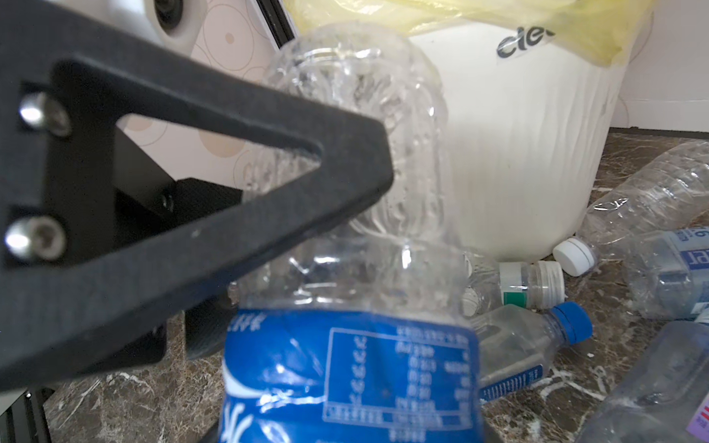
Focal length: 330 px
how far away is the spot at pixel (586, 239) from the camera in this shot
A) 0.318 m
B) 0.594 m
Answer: A
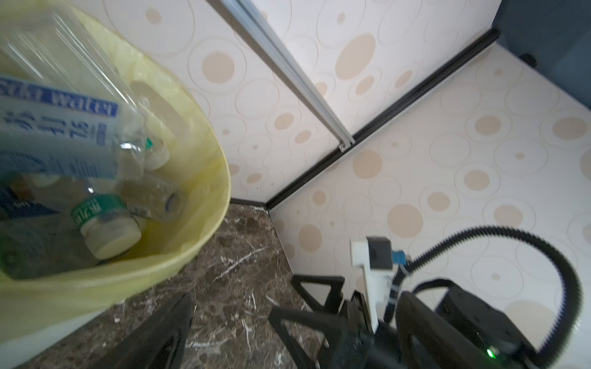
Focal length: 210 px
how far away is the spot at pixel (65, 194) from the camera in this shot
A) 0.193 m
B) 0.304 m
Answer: A
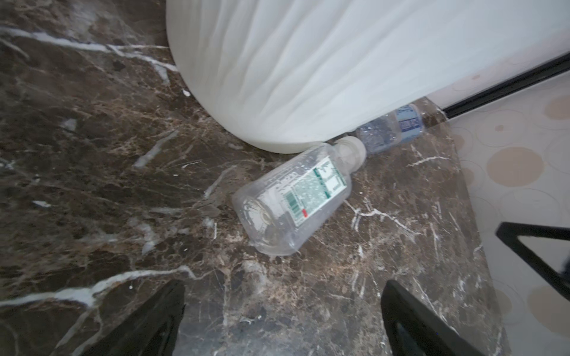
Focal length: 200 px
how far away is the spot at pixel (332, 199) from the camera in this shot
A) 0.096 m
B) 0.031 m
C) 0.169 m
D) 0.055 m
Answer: C
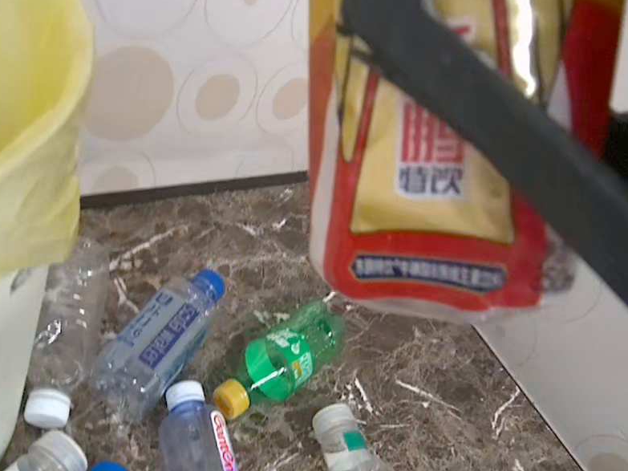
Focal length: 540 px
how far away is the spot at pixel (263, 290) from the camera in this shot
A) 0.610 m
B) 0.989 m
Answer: A
